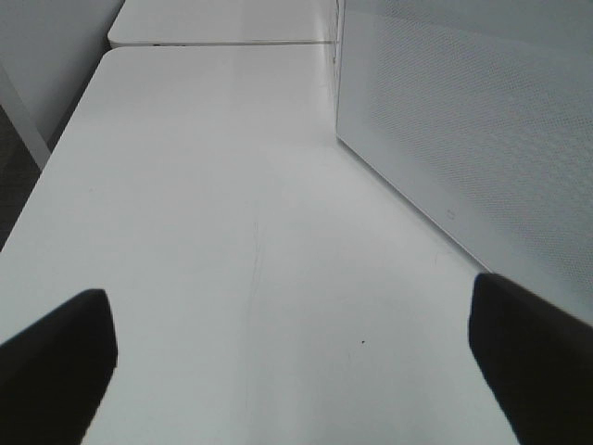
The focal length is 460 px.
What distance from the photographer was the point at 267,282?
0.42 metres

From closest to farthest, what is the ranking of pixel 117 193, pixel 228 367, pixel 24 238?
pixel 228 367 < pixel 24 238 < pixel 117 193

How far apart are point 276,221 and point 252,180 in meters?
0.07

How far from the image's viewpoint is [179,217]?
1.580 ft

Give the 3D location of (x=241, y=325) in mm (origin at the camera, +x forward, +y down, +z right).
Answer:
(395, 106, -46)

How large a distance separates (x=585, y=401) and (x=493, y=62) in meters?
0.29

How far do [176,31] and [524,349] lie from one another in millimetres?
771

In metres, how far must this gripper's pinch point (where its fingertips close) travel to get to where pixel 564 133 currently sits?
0.26

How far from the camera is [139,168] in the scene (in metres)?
0.54

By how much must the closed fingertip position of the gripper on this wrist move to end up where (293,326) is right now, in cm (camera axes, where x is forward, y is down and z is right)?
(27.2, 7.5, -0.1)

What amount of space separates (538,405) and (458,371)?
0.29 metres

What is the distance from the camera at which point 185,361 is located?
375 mm

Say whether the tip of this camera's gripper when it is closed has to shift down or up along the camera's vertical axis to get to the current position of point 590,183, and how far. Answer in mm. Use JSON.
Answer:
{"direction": "up", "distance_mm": 44}

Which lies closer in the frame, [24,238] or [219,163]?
[24,238]

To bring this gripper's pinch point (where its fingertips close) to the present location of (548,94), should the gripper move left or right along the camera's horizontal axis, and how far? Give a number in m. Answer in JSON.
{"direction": "right", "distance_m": 0.161}

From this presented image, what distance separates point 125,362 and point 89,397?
0.971 feet

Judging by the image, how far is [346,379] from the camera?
1.184ft

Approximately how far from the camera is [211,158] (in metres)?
0.54

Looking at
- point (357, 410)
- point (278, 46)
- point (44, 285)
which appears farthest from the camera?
point (278, 46)

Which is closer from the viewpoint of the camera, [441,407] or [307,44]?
[441,407]

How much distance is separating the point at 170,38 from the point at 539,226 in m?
0.62

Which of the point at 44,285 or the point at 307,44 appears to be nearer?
the point at 44,285

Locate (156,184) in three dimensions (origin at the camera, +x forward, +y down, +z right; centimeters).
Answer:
(51.8, -2.1, -15.6)

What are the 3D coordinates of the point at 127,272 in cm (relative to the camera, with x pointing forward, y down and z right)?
(43.6, 6.6, -15.9)

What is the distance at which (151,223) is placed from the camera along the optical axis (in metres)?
0.48

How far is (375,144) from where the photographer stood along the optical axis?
0.49 metres

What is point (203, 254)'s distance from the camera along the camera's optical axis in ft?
1.47
